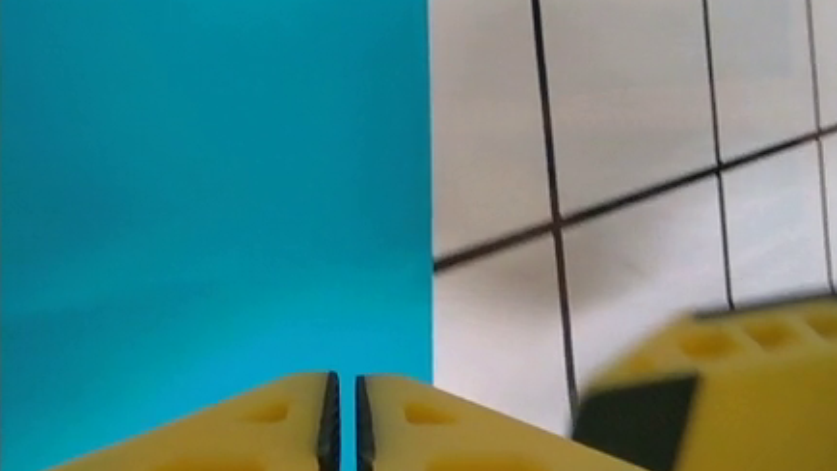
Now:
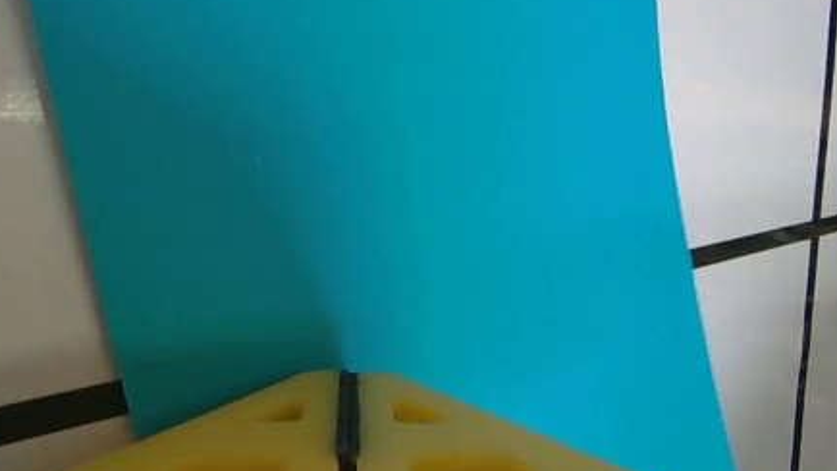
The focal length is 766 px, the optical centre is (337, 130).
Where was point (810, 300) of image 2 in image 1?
[564, 282]
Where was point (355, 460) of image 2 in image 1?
on the gripper
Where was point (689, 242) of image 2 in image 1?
[431, 252]
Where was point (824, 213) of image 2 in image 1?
[562, 210]
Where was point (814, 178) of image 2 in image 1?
[547, 179]
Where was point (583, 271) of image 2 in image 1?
[332, 288]
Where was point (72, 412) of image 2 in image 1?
out of view
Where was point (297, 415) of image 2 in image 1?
on the gripper
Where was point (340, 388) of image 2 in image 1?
on the gripper
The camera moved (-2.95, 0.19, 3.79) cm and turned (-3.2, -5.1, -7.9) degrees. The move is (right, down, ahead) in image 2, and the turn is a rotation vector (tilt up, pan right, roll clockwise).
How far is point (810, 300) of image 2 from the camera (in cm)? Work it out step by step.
Same point in image 1: (564, 282)
Lens distortion: small
Without the rotation = (564, 282) rotated by (3.2, 5.1, 7.9) degrees = (616, 277)
Shift in x = 616 - 810 = -194 px
Pixels from centre = 616 - 337 = 279 px
Depth = (focal length * move right - pixels from centre * move ahead) / shift = (766 * (-2.95) - 279 * 3.79) / (-194) = (-2259.7 - 1057.41) / (-194) = -3317.11 / (-194) = 17.1 cm
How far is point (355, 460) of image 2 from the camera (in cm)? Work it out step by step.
Same point in image 1: it moves with the camera, so can't triangulate
Depth ≈ 7.0 cm
